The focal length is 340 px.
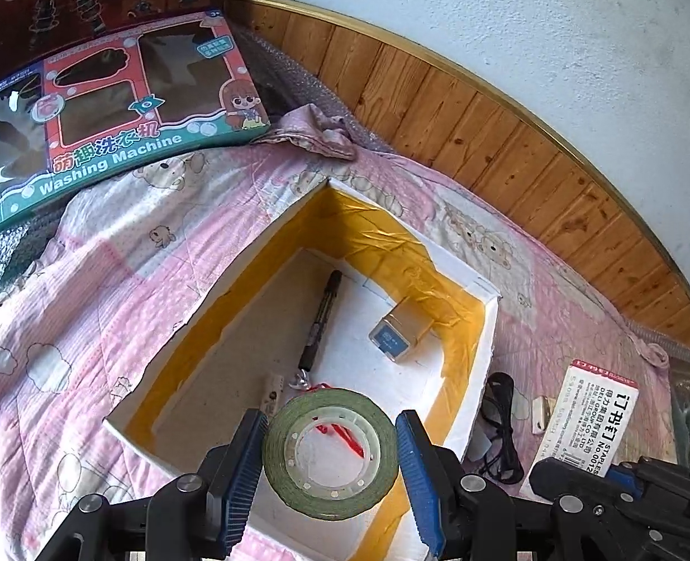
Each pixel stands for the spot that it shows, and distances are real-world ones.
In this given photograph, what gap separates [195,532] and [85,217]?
42.1 centimetres

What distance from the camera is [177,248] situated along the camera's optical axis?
1.252ft

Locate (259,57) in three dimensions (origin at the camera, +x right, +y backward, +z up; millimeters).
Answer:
(-154, -544, 434)

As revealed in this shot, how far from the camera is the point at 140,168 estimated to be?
0.376 metres

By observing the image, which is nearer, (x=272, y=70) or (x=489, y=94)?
(x=489, y=94)

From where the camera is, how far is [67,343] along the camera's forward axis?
0.271m

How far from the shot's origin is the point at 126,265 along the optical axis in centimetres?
33.9

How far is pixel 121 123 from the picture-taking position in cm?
36.7

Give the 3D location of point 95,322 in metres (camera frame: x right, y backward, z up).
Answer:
(-0.267, -0.295, -0.036)

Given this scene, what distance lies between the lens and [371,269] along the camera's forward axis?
0.412 metres

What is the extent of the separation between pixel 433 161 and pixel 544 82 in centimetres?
28.0

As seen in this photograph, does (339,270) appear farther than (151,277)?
Yes

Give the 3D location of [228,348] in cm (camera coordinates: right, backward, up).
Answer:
(-11.9, -33.1, -6.7)

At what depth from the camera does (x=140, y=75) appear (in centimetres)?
39.0

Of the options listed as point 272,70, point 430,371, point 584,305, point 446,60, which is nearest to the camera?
point 430,371

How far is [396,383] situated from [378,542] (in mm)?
183

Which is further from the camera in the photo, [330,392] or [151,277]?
[151,277]

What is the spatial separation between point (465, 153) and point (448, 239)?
0.628ft

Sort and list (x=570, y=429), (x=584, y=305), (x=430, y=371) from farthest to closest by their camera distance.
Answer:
1. (x=584, y=305)
2. (x=430, y=371)
3. (x=570, y=429)

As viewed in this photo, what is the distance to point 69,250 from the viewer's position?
1.068ft

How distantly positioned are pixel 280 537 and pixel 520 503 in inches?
6.20

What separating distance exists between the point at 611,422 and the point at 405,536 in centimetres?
18.0

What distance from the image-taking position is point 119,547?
0.051 meters
